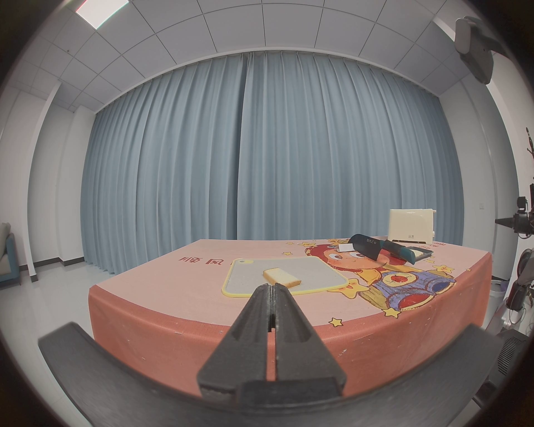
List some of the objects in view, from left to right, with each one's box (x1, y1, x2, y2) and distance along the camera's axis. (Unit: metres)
1. grey cutting board: [222, 256, 348, 297]; 0.318 m
2. bread slice: [263, 268, 301, 288]; 0.290 m

